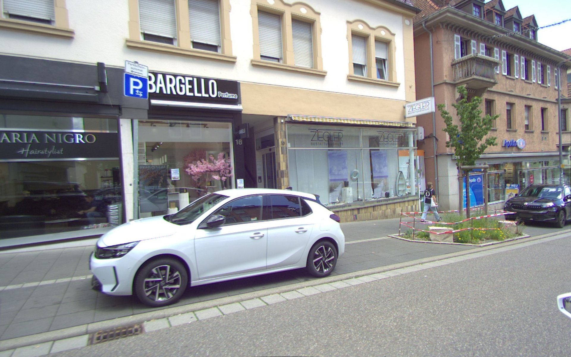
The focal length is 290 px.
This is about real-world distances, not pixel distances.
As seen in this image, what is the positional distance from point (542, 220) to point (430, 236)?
7.13 metres

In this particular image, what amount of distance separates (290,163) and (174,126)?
13.7 feet

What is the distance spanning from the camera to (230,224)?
4244 millimetres

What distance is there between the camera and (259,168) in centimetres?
1172

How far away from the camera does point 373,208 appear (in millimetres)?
12252

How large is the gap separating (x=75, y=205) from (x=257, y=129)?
645 centimetres

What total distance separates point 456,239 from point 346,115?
18.5ft

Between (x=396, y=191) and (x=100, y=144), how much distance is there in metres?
11.6

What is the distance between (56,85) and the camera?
6.87 metres

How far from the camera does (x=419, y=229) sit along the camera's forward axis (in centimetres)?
850

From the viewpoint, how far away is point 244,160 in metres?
12.4

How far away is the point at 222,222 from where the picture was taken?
160 inches

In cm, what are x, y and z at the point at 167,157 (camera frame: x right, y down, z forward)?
(-590, -111, 1435)

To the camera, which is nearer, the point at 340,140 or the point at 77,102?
the point at 77,102

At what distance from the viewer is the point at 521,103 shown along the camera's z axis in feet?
62.9

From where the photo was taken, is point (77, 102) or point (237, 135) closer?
point (77, 102)

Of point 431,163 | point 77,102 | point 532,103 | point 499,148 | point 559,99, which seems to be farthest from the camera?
point 559,99

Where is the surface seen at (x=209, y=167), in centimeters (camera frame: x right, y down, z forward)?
(-245, -38, 919)

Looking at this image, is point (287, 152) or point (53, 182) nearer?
point (287, 152)

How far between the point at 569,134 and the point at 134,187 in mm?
35857

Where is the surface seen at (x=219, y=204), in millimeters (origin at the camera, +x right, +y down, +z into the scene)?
(-1011, 344, 4358)

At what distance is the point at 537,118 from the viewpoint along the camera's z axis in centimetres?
2128

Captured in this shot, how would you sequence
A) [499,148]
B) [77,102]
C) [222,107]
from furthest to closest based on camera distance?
[499,148] → [222,107] → [77,102]
